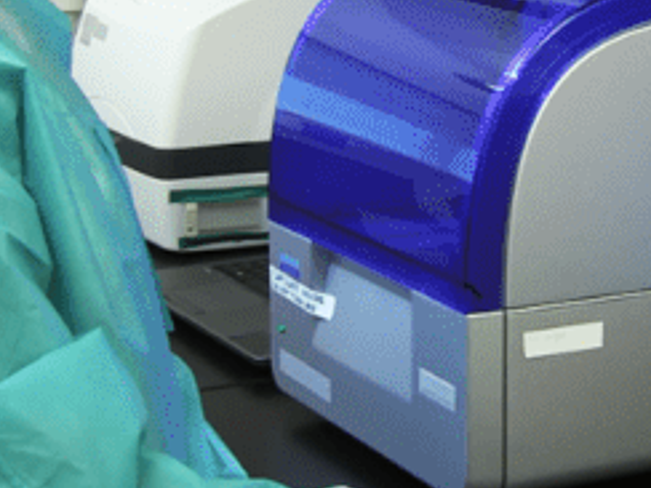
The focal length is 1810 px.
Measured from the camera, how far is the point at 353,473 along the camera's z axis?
1463mm

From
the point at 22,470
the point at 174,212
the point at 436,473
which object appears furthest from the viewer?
the point at 174,212

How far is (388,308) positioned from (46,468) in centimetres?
53

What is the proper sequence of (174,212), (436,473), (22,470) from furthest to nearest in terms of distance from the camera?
(174,212)
(436,473)
(22,470)

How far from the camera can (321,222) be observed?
148 centimetres

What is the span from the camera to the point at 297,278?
4.98 feet

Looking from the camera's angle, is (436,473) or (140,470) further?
(436,473)

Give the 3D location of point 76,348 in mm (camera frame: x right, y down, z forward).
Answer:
(-121, 50, 912)

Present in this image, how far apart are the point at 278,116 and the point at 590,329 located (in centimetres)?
39

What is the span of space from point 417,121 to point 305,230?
196 millimetres

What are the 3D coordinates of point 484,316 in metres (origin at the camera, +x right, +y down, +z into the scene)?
(0.11, 0.05, 1.25)

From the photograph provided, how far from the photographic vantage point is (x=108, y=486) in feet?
2.97

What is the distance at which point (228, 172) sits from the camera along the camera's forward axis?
2.14 meters

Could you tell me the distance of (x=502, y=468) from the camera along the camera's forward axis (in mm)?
1287

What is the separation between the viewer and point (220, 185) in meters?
2.14

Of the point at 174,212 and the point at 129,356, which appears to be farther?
the point at 174,212

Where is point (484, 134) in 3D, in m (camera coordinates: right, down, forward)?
(0.11, -0.08, 1.25)

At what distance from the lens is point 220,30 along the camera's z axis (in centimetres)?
209

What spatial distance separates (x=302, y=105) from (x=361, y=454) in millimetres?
291

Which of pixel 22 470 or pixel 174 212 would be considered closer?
pixel 22 470

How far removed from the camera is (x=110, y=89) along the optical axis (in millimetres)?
2232

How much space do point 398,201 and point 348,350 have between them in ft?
0.49
